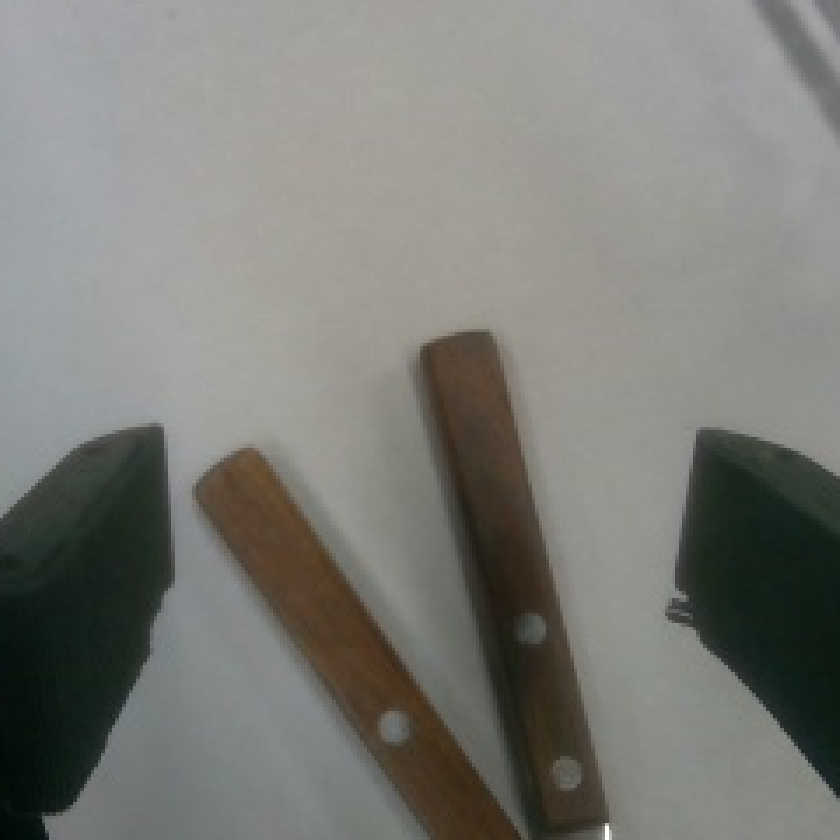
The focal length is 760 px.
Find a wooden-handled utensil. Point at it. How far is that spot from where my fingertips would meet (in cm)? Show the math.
Where the fingertips would meet: pixel (416, 465), depth ≈ 11.2 cm
Wooden-handled utensil: pixel (512, 589), depth ≈ 14.9 cm
Forward = object depth - fingertip depth = 14.9 - 11.2 = 3.7 cm
Right of the fingertips ≈ 2.2 cm
Down from the fingertips ≈ 2.7 cm
Straight-line distance = sqrt(forward^2 + right^2 + down^2) = sqrt(3.7^2 + 2.2^2 + 2.7^2) = 5.1 cm
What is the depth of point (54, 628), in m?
0.068
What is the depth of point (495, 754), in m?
0.151
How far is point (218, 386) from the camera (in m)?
0.169
